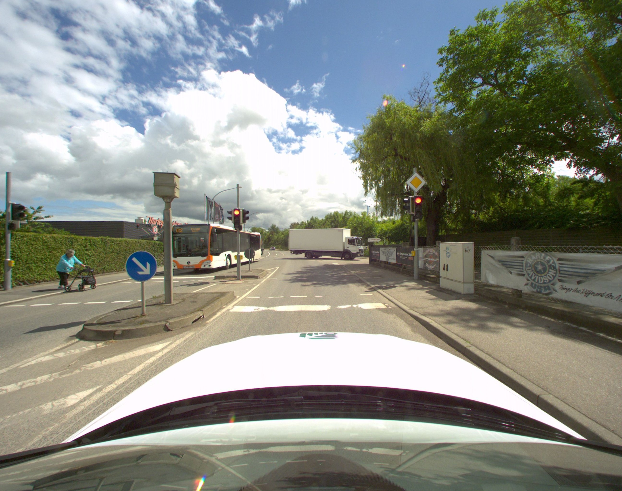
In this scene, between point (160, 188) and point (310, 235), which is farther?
point (310, 235)

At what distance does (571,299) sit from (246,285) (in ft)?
28.0

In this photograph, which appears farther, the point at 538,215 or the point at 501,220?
the point at 501,220

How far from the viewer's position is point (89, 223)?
81.0ft

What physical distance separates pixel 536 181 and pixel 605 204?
270 inches

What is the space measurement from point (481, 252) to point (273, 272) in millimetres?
10121

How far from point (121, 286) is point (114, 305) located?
166 inches

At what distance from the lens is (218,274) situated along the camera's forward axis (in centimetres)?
1309

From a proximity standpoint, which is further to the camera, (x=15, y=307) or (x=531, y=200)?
(x=531, y=200)

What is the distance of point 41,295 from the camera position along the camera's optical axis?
25.2 feet

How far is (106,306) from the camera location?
20.3 feet

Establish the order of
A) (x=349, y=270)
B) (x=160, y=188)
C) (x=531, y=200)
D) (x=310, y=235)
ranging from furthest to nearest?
(x=310, y=235), (x=531, y=200), (x=349, y=270), (x=160, y=188)

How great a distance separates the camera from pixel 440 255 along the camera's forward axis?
7195 millimetres

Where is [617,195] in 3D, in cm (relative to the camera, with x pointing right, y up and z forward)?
(1322, 212, 1018)

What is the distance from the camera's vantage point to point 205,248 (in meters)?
14.7

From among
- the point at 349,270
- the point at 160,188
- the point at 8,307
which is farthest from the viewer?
the point at 349,270

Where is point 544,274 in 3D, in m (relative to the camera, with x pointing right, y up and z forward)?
(4.25, -0.56, 4.31)

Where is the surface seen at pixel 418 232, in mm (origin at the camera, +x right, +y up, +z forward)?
(9428, 1007, 21365)

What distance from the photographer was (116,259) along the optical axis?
536 inches

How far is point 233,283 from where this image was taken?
9561 millimetres

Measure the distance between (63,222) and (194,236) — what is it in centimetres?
2222

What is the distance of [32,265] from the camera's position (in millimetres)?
9350

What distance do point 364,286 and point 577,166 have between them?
1187 centimetres
